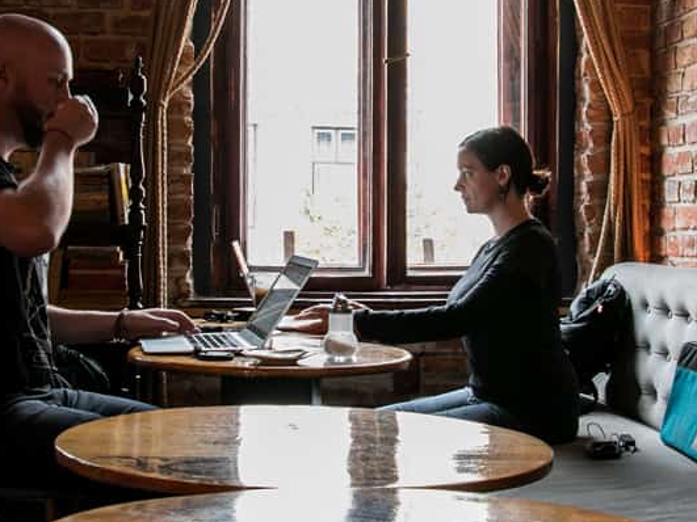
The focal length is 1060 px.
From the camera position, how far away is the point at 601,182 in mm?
4177

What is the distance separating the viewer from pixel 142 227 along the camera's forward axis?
3.58 meters

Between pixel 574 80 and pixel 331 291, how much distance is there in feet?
4.27

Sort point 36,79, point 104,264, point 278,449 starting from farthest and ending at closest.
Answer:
point 104,264
point 36,79
point 278,449

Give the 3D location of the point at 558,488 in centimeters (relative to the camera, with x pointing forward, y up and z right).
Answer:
(251, -54, 49)

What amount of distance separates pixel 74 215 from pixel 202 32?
0.95 metres

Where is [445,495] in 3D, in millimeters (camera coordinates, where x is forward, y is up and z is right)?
(1312, -287, 120)

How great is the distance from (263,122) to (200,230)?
0.48m

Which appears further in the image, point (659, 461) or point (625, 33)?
point (625, 33)

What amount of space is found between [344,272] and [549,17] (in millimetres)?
1322

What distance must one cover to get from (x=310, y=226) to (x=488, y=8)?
114 cm

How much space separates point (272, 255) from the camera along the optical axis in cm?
414

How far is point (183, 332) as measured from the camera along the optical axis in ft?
9.48

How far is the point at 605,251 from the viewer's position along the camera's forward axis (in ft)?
13.2

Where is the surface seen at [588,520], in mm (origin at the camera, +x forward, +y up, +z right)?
(1230, -298, 277)

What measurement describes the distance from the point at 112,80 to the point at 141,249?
0.61 m

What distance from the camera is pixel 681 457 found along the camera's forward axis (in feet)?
9.07

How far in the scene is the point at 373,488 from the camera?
53.7 inches

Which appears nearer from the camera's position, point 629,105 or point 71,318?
point 71,318

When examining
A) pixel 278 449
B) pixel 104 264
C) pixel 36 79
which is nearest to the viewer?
pixel 278 449

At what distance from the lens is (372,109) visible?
4160 millimetres

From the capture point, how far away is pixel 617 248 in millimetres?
3983
